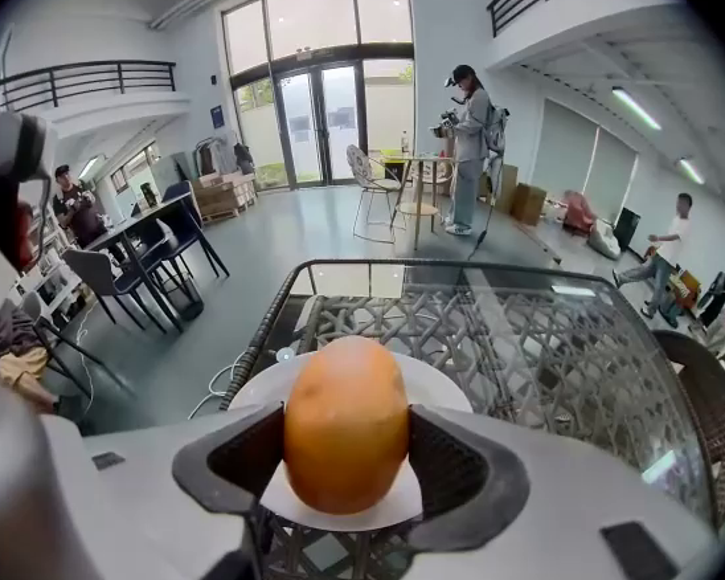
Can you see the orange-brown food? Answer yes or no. Yes
